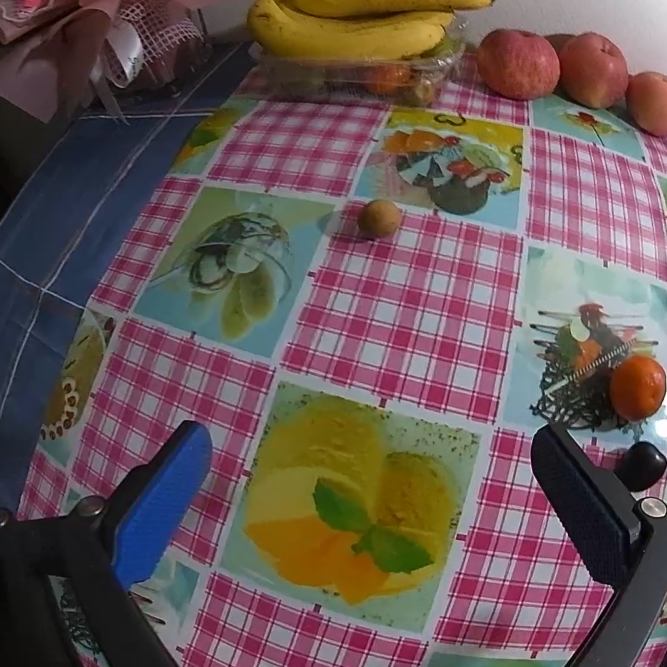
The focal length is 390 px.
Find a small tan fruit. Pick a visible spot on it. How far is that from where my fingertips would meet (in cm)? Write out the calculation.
Where the fingertips would meet: pixel (367, 410), depth ≈ 13.1 cm
Small tan fruit: pixel (380, 218), depth ≈ 22.8 cm
Forward = object depth - fingertip depth = 22.8 - 13.1 = 9.7 cm
Right of the fingertips ≈ 0.8 cm
Down from the fingertips ≈ -9.0 cm
Total distance = sqrt(forward^2 + right^2 + down^2) = sqrt(9.7^2 + 0.8^2 + (-9.0)^2) = 13.3 cm
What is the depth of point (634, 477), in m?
0.16
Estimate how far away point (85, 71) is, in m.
0.23
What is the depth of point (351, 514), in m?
0.18
